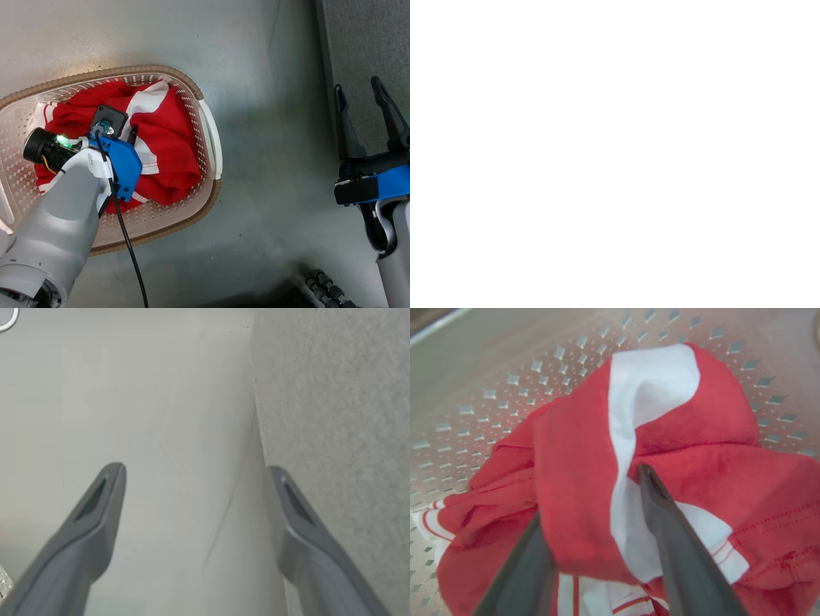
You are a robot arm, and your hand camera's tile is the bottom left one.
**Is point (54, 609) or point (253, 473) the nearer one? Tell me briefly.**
That would be point (54, 609).

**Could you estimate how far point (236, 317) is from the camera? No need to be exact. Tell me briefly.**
Somewhere near 0.58 m.

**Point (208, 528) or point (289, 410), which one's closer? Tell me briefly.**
Point (289, 410) is closer.

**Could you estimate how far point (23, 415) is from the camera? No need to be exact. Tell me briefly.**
Estimated at 0.47 m.

